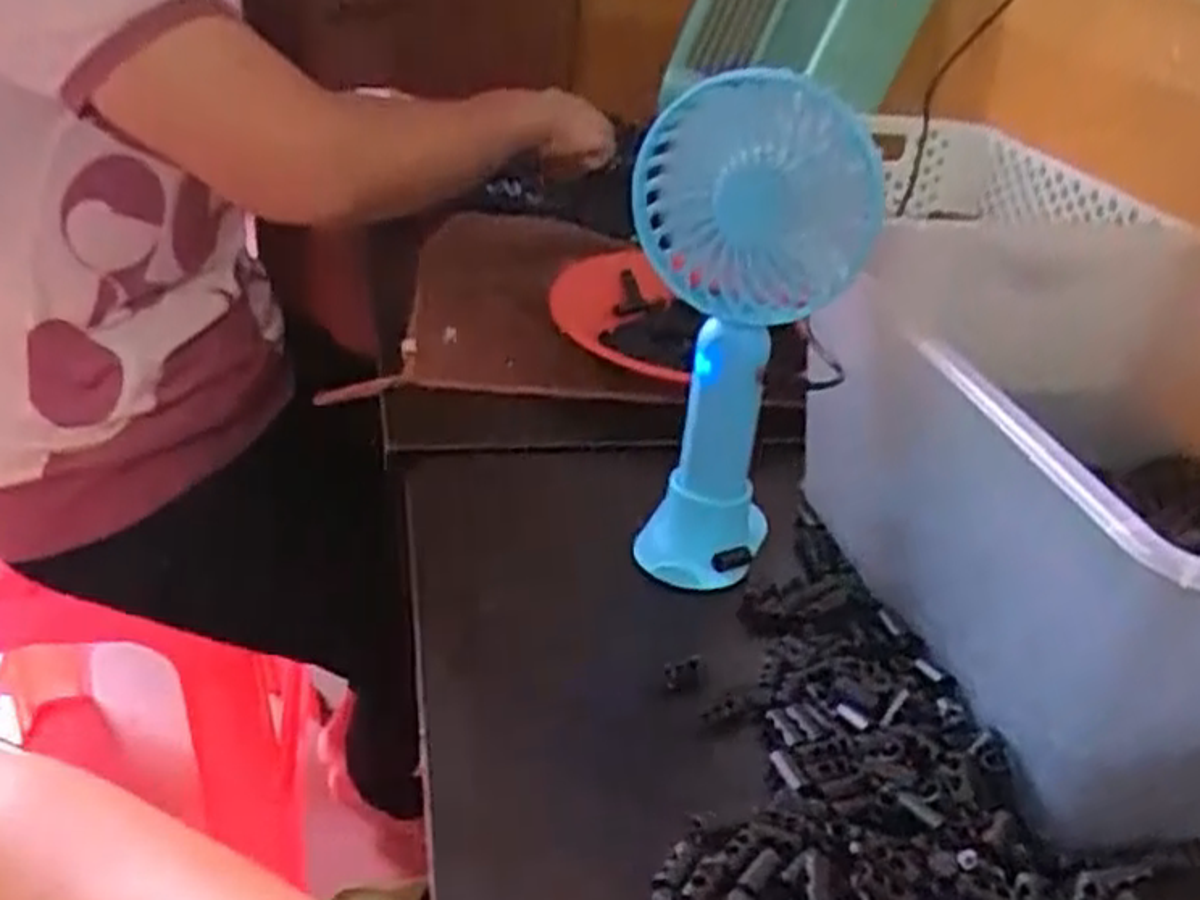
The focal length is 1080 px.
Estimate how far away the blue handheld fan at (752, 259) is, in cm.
48.9
